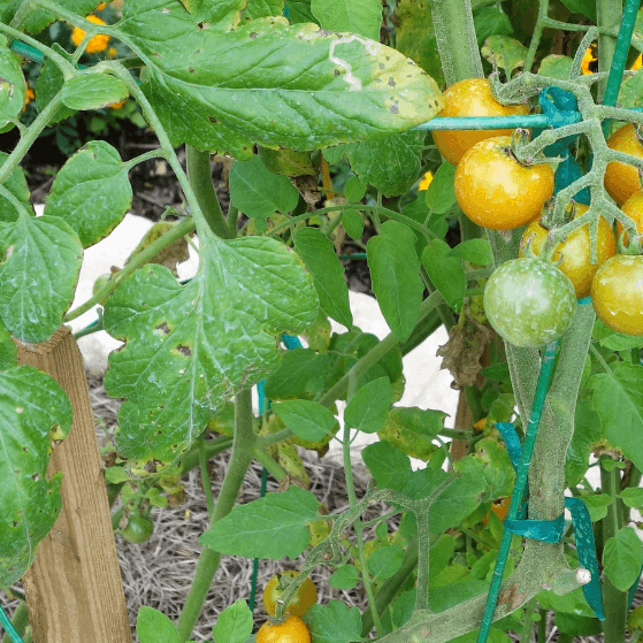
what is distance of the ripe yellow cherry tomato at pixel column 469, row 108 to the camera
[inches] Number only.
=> 20.1
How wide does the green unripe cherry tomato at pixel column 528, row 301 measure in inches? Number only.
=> 1.0
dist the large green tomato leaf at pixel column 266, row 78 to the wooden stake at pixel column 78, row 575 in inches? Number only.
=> 10.3
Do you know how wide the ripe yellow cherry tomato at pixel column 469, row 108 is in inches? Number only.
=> 1.1
